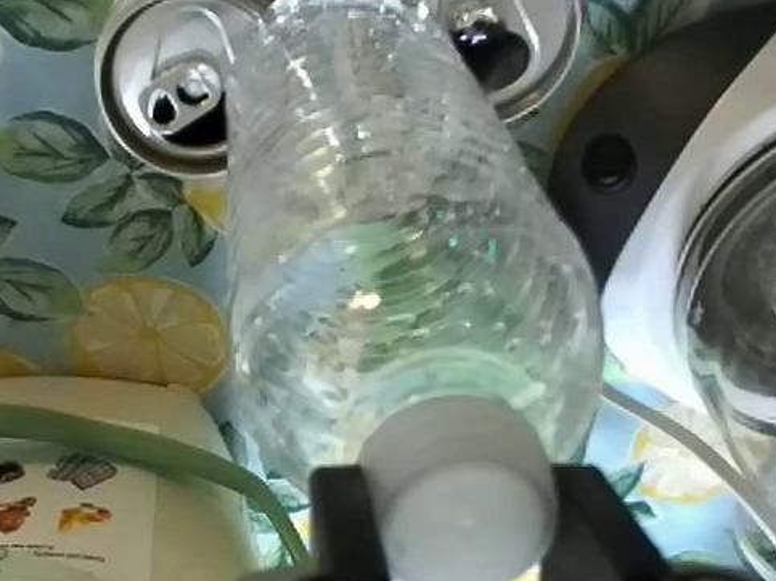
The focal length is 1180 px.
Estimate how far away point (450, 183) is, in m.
0.207
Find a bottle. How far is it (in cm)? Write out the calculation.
Location: (412, 283)
Edges: (230, 287), (593, 287)
Apparent size = 593 - 230 = 363 px
True size ≈ 6.5 cm
Distance from the camera = focal length × true size / apparent size = 1180 × 6.5 / 363 = 21.1 cm
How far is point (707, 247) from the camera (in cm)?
46.5
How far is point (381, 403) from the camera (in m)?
0.186
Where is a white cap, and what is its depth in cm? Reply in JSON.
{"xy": [455, 463], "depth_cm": 16.3}
